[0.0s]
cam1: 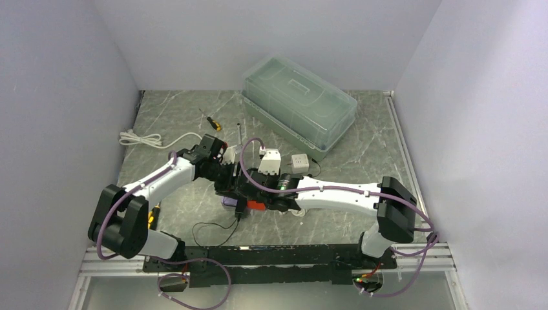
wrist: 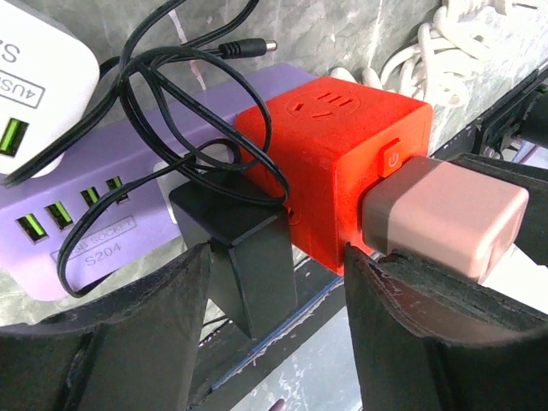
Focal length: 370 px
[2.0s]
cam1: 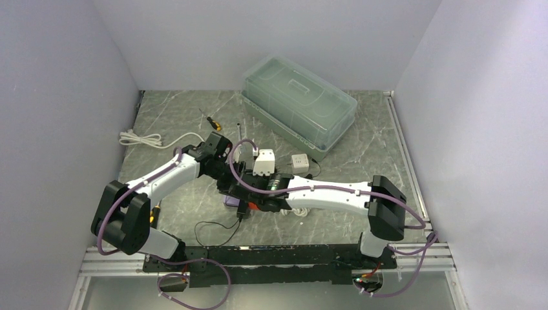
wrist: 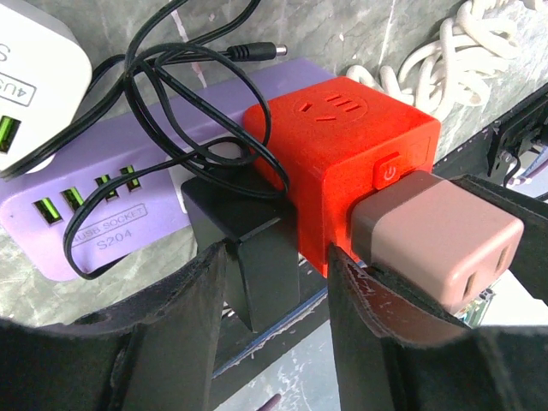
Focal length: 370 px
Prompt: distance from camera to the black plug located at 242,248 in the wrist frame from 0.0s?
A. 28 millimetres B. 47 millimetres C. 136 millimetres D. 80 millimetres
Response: C.

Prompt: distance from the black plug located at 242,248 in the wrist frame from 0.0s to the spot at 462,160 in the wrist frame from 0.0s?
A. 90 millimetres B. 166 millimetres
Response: A.

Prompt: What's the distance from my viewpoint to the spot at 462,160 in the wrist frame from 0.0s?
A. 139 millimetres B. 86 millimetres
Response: A.

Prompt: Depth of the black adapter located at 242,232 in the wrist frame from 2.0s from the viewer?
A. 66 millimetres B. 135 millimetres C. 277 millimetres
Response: B.

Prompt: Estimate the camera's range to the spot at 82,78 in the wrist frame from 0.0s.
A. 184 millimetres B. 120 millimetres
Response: B.

